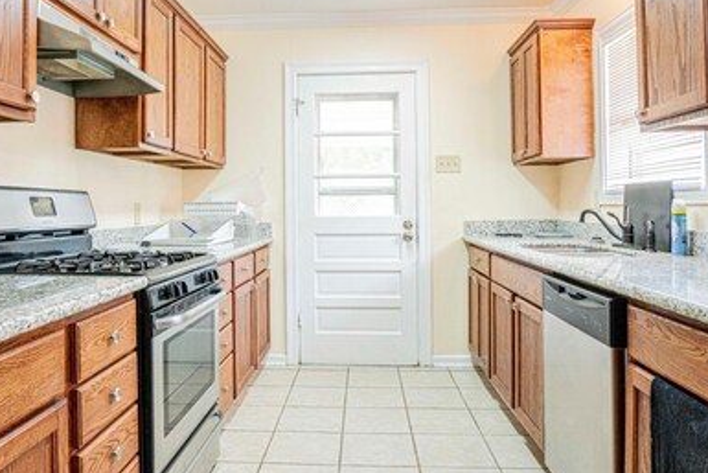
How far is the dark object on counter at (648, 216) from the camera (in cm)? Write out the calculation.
Endpoints: (648, 182), (648, 249)
Real size ≈ 30.5 cm
Size in the image = 249 - 182 = 67 px
Focal length ≈ 510 px
Depth = focal length * real size / size in the image = 510 * 30.5 / 67 = 232.2 cm
